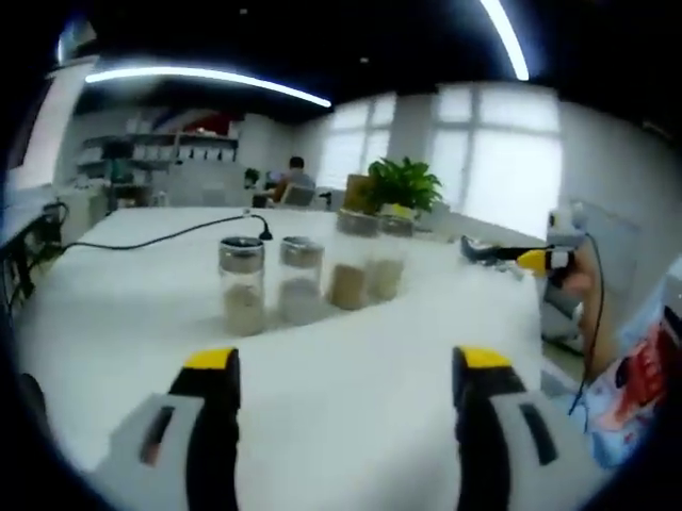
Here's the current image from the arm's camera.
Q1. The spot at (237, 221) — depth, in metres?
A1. The spot at (237, 221) sits about 0.692 m away.

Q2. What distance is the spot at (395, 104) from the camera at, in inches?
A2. Looks like 111.0 in.

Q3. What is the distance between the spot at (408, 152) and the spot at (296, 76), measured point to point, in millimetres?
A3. Around 2355 mm, point to point.

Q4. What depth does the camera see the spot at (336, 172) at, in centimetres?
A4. Close to 396.3 cm.

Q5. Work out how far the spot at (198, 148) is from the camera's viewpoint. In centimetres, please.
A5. Approximately 362.8 cm.

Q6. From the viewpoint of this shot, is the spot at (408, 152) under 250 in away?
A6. yes

